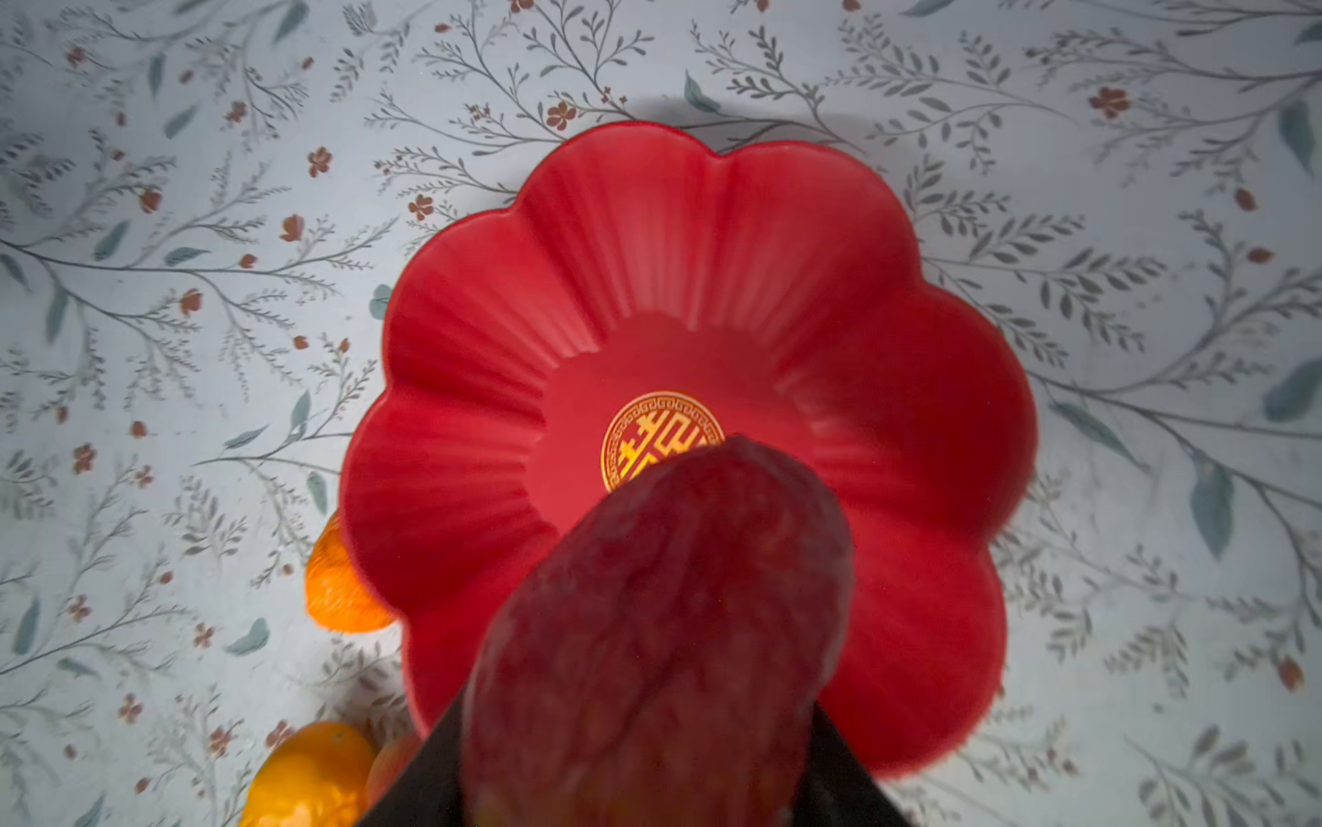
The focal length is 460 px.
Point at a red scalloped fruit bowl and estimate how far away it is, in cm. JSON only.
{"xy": [686, 297], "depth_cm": 22.0}
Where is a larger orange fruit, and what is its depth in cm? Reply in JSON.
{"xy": [310, 785], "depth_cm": 18.9}
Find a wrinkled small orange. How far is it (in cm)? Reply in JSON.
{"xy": [341, 604], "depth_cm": 18.4}
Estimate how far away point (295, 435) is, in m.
0.25
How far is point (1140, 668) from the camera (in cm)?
18.2
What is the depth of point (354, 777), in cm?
19.8
